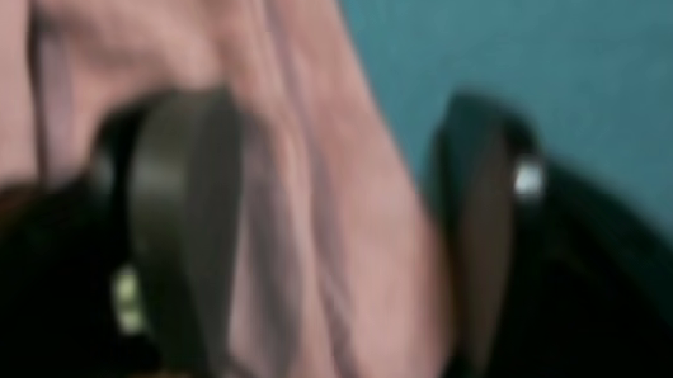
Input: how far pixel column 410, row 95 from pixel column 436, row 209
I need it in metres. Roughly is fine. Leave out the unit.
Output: 0.02
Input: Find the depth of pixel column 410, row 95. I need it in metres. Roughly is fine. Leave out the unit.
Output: 0.11
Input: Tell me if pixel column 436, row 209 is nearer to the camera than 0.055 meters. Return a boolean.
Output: false
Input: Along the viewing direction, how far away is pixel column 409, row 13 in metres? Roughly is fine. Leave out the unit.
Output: 0.11
